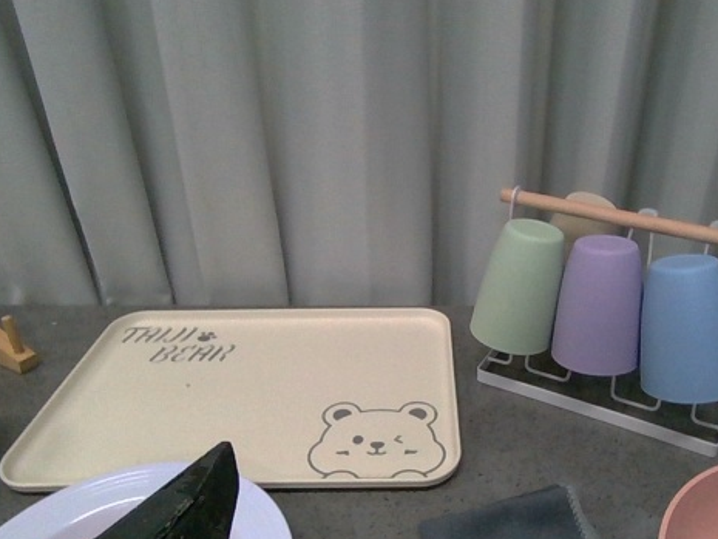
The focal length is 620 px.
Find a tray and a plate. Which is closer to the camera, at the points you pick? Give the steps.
Tray: at (326, 397), depth ~ 60.0 cm
Plate: at (76, 513), depth ~ 43.3 cm
Comparison: 43.3 < 60.0
Closer: plate
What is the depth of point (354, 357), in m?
0.66
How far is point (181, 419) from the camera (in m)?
0.57
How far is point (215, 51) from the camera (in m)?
0.59
